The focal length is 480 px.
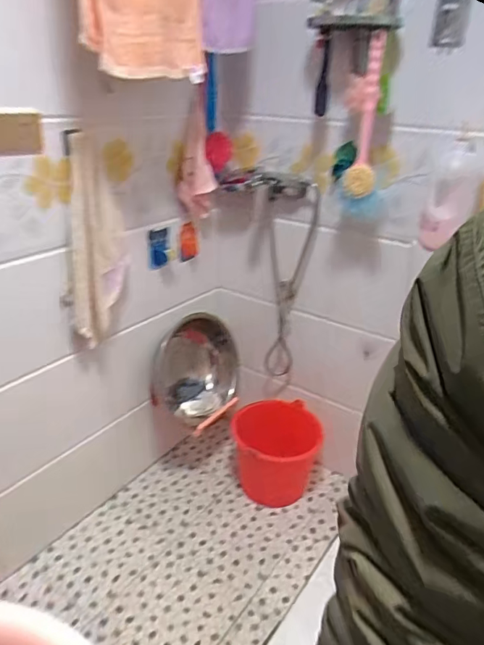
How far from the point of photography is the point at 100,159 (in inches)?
49.11

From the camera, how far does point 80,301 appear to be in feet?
4.050

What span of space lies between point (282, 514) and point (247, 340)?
2.000ft

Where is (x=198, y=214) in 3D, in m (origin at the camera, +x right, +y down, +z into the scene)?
(-0.146, -0.357, 1.602)

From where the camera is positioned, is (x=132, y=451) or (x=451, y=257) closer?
(x=451, y=257)

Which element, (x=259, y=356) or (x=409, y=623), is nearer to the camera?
(x=409, y=623)

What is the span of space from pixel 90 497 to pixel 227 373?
0.864 metres

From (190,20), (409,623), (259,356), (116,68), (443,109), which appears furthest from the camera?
(259,356)

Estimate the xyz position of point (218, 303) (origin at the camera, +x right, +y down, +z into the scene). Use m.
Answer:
(-0.085, -0.069, 1.747)

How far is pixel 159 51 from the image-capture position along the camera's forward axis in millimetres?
1064

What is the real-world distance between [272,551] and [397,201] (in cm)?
111.4

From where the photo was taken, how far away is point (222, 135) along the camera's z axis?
63.57 inches

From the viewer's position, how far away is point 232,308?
1.776 metres

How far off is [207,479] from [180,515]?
0.179 m

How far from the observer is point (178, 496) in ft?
5.421

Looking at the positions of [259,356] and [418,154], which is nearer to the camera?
[418,154]

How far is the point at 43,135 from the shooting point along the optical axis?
107.1 cm

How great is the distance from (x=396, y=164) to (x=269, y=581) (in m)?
1.263

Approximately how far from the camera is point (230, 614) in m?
1.295

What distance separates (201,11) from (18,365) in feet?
3.229

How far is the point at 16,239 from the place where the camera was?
1100mm

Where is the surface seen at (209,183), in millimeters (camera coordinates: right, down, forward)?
(-103, -445, 1549)

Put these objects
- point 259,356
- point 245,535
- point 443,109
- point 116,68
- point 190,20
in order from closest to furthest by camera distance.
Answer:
point 116,68
point 190,20
point 443,109
point 245,535
point 259,356
